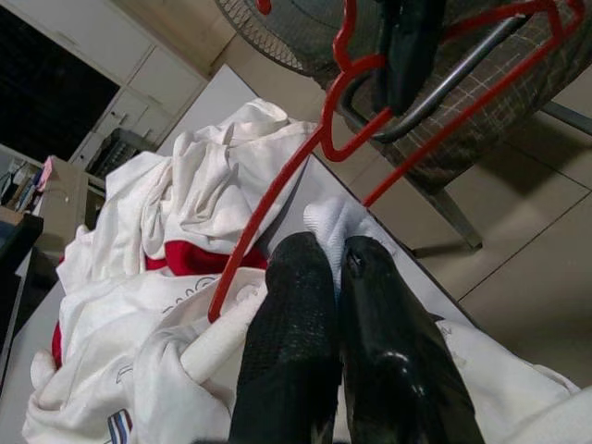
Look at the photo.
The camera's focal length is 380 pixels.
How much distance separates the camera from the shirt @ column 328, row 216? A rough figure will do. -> 0.09 m
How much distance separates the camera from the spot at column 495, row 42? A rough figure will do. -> 0.62 m
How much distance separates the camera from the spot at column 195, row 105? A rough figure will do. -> 0.62 m
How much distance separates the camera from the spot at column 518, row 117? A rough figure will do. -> 0.65 m
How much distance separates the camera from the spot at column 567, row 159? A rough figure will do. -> 0.87 m
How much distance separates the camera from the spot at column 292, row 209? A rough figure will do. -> 0.35 m
